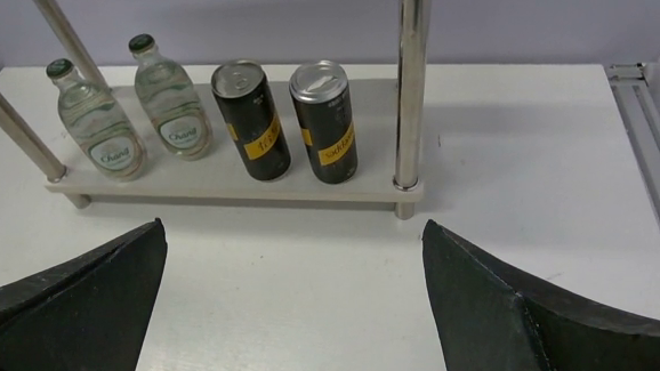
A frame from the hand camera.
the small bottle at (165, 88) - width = 61 mm
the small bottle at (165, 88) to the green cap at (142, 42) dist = 54 mm
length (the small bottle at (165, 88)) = 166 mm
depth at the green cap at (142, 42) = 469 mm
